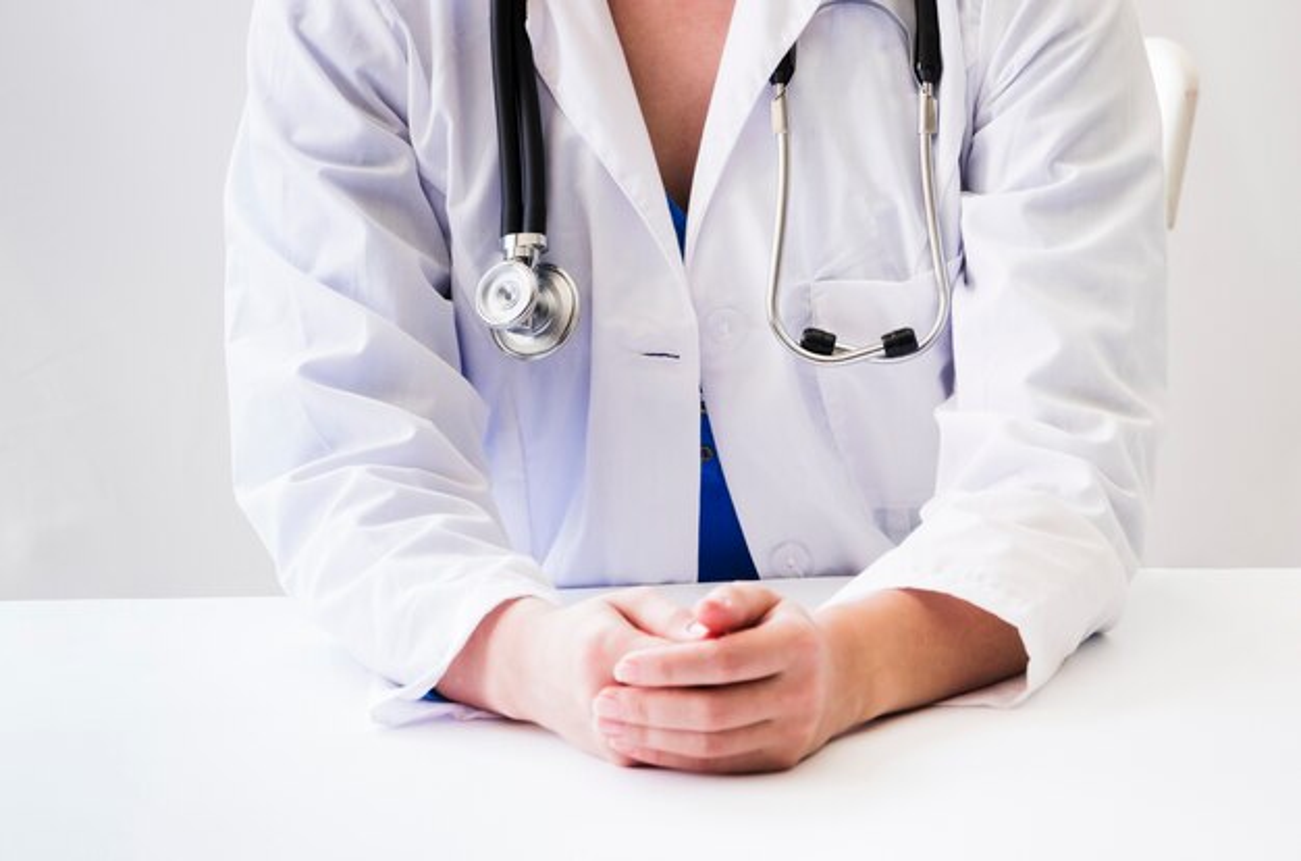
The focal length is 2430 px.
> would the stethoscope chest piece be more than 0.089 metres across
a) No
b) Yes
a
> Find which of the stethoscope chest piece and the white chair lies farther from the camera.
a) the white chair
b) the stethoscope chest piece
a
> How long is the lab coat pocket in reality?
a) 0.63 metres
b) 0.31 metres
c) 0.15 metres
c
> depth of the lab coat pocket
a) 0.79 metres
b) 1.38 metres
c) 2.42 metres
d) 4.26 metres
b
